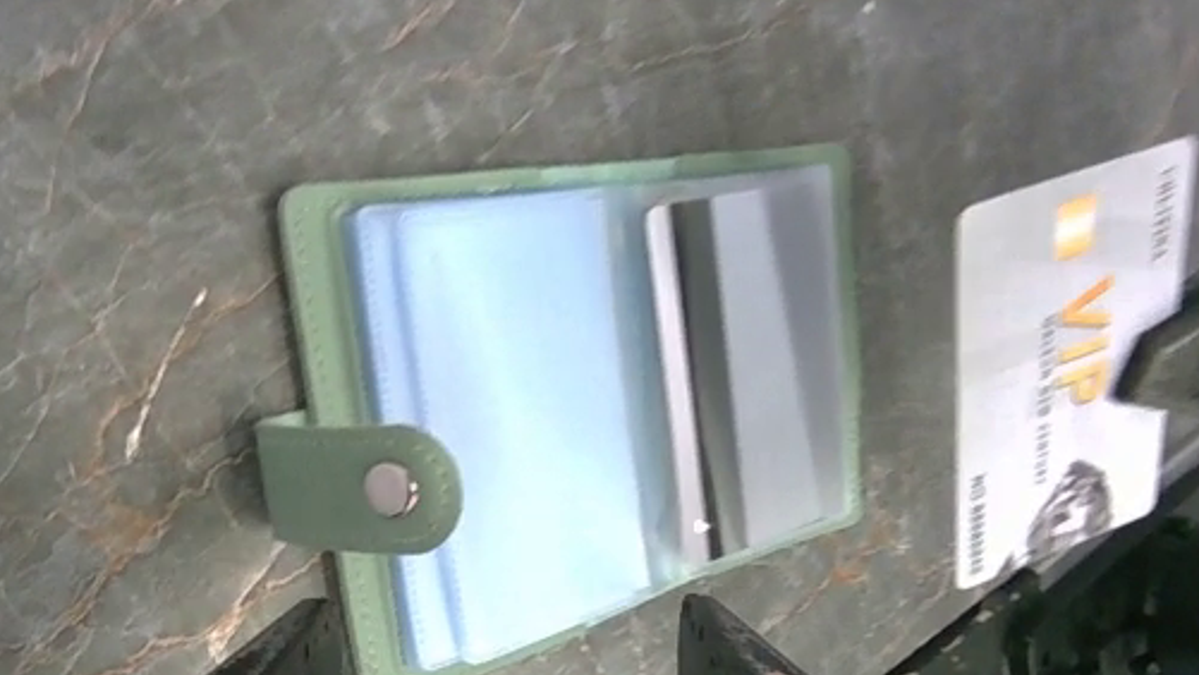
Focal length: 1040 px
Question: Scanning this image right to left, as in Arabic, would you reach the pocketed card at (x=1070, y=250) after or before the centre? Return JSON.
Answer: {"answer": "before"}

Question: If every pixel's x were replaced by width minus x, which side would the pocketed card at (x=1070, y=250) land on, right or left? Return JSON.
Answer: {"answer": "left"}

